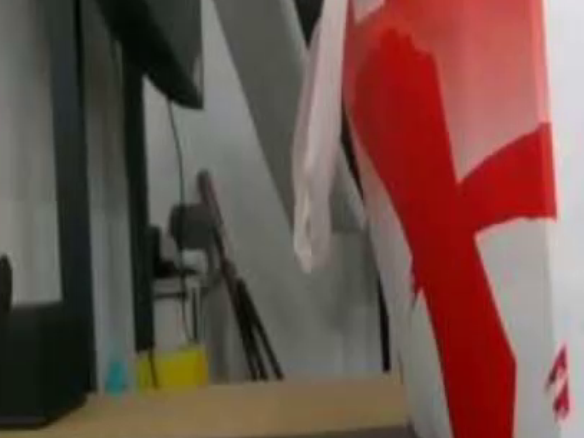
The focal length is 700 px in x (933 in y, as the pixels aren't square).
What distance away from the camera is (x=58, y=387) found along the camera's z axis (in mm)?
713

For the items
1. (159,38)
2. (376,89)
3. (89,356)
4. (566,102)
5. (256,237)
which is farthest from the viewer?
(256,237)

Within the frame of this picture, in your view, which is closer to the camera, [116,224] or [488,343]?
[488,343]

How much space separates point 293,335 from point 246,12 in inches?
56.04

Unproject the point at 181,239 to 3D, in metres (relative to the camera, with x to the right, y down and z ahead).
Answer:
(-0.390, 0.055, 2.432)

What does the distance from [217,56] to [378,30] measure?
107.56 inches

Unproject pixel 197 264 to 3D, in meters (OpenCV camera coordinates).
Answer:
(-0.341, 0.124, 2.472)

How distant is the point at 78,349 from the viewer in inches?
30.57

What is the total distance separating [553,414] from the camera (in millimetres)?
290

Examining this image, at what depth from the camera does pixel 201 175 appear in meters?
2.70

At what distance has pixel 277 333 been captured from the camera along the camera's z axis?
3.03 meters

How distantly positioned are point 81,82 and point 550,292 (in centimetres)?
80.3

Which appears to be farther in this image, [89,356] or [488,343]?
[89,356]

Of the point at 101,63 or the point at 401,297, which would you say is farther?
the point at 101,63

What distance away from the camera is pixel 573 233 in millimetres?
293

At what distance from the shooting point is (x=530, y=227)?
30.0 cm

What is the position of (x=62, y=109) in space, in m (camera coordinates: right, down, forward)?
(-0.317, -0.112, 0.950)

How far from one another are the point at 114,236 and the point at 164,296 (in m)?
0.64

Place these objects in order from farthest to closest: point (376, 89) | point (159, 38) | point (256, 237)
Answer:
point (256, 237)
point (159, 38)
point (376, 89)

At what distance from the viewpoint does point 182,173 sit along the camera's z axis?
3038 mm

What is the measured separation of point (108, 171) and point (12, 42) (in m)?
0.32

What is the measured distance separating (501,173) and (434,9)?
70 mm

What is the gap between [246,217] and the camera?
119.44 inches
